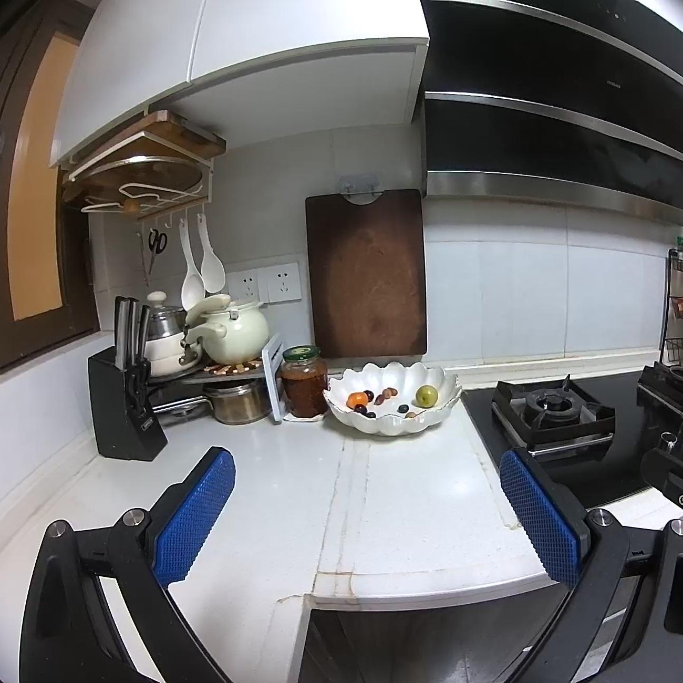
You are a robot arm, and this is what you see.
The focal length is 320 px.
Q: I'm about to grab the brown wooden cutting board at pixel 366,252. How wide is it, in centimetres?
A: I'd say 26.5 centimeters.
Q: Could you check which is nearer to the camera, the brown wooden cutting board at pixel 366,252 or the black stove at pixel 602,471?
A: The black stove is closer to the camera.
